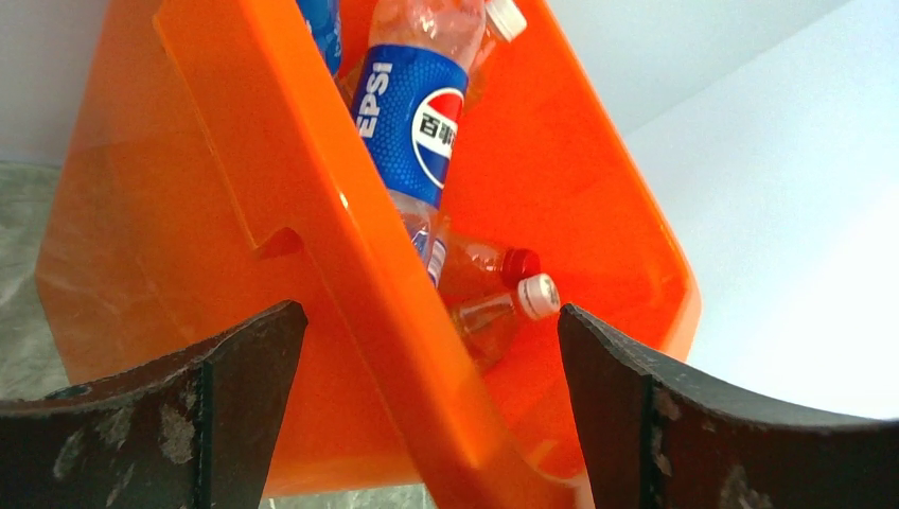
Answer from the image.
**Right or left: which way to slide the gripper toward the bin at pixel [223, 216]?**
Left, I think.

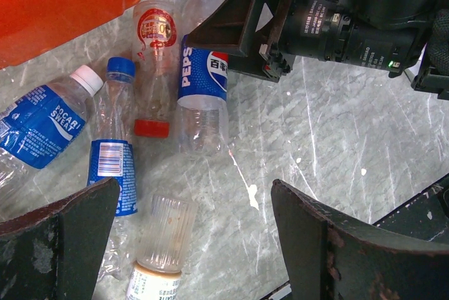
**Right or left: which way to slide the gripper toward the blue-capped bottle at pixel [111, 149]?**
Left, I think.

